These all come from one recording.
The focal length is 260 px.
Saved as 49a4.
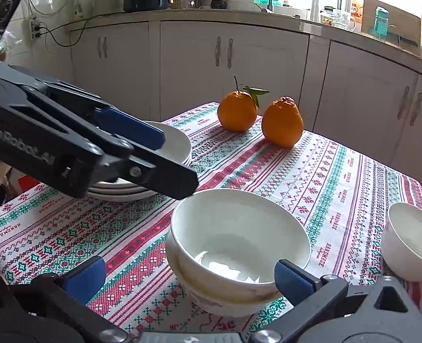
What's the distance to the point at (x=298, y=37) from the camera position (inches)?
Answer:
36.5 inches or so.
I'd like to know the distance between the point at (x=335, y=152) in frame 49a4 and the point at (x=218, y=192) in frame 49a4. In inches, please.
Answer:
About 15.4 inches apart.
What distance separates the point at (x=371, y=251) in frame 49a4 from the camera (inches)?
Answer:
10.9 inches from the camera.
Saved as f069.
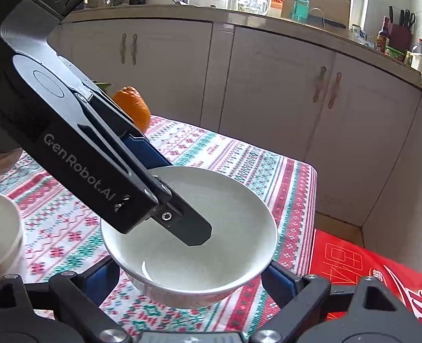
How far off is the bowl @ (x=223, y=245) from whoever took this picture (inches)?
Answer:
6.6 inches.
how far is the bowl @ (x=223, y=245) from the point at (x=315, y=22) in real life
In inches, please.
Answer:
Straight line: 51.7 inches.
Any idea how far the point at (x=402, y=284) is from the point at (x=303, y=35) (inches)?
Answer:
~32.3 inches
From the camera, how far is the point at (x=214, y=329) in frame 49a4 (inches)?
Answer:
Close to 7.4 inches.
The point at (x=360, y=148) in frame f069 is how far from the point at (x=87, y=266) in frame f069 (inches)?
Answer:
About 40.0 inches apart.
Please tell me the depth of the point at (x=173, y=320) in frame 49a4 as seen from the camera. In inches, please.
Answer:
7.5 inches.
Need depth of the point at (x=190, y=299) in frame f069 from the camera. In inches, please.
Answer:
The camera is 4.0 inches from the point at (x=190, y=299) in frame f069.
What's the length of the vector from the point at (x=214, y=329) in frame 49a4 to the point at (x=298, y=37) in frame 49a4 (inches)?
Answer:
Best guess: 41.9 inches.
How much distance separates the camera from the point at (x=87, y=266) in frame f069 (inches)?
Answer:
The depth is 8.6 inches.
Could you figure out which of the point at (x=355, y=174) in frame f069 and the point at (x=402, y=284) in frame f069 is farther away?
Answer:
The point at (x=355, y=174) in frame f069 is more distant.
